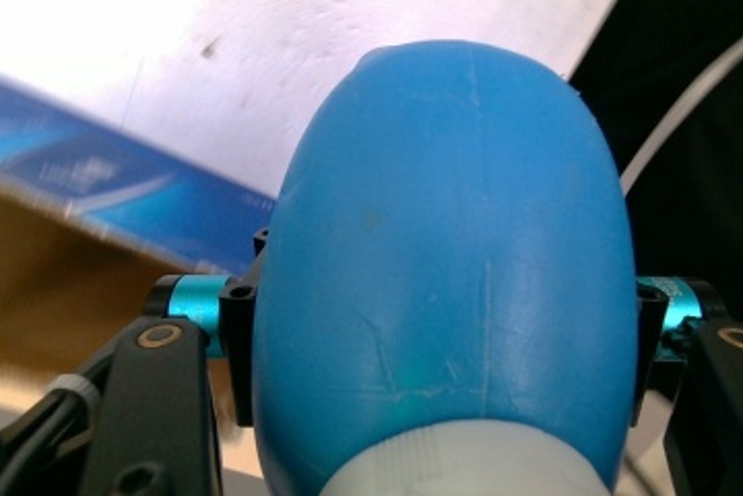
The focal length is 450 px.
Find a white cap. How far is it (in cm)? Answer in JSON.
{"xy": [463, 457], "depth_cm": 5.0}
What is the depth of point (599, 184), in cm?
7.3
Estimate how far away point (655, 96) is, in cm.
38.1
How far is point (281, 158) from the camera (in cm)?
35.3
